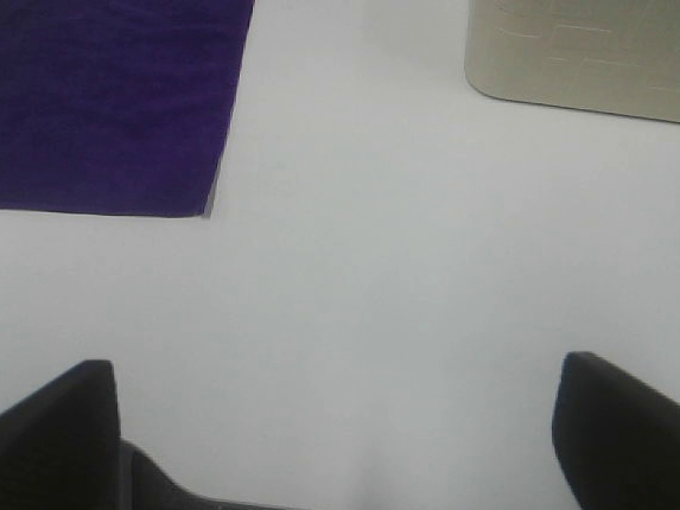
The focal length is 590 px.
Operator: Depth of point [620, 56] from the viewer (m)? Answer in a sentence.
Robot: It's about 0.416 m away.
Operator: Point [18, 21] is how far from the camera (m)? Tell me briefly.
Robot: About 0.499 m from the camera.
Operator: Tell me the distance from the camera to point [303, 2]. Use m. Tell me briefly.
Robot: Close to 0.534 m.
